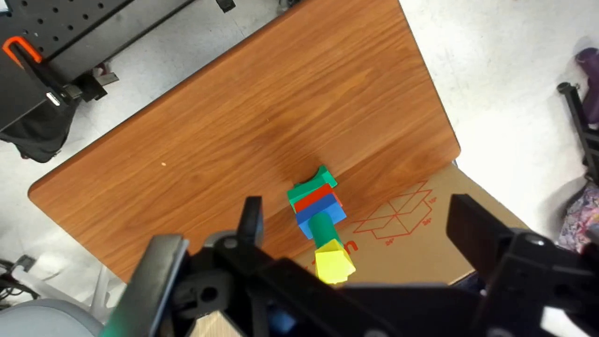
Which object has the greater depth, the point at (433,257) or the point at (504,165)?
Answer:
Probably the point at (504,165).
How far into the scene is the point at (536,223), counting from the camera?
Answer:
Close to 169.3 cm.
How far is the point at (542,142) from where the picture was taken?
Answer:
Estimated at 150.2 cm.
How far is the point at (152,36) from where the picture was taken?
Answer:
110.5 cm or so.
